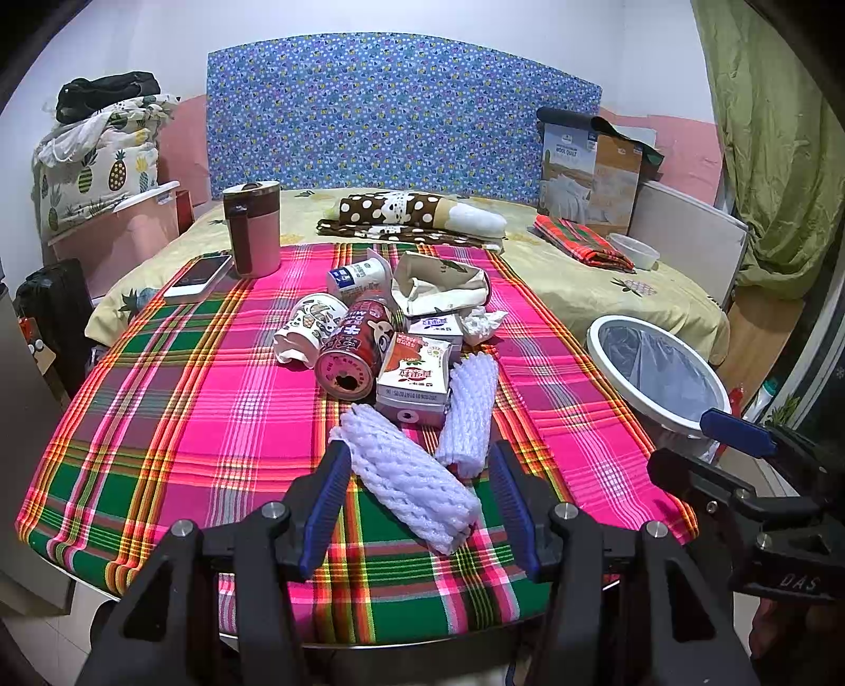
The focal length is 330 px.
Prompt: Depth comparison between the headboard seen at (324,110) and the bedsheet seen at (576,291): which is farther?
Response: The headboard.

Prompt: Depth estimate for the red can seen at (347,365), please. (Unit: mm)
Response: About 239 mm.

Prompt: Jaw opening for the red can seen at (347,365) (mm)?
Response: About 44 mm.

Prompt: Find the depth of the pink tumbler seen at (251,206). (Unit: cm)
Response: About 35.4 cm.

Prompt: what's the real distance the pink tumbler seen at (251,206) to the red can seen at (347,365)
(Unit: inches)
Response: About 11.5 in.

